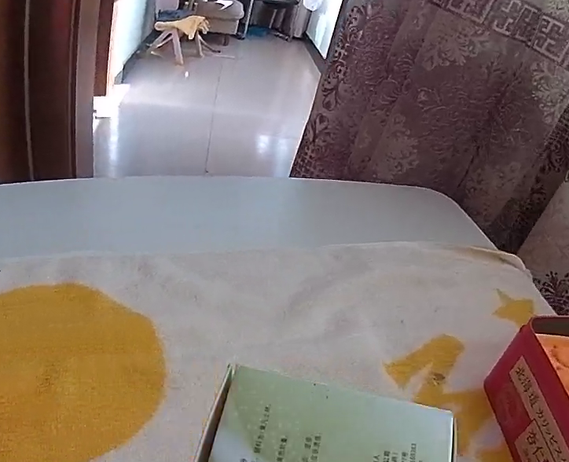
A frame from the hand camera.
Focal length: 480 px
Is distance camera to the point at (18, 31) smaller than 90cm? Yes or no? no
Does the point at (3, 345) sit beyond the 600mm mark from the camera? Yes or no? no
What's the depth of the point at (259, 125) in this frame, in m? around 2.543m
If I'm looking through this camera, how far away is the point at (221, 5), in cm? around 347.9cm
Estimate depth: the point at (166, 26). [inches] around 120.2in
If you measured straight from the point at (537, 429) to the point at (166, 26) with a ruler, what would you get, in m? around 3.356m
